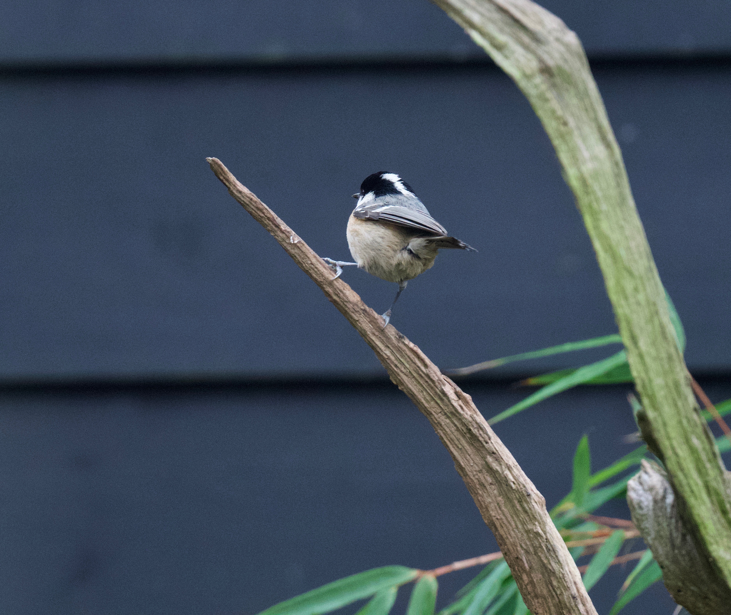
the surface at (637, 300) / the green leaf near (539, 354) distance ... 28.9cm
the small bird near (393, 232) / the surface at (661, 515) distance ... 24.3cm
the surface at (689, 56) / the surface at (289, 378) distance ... 39.3cm
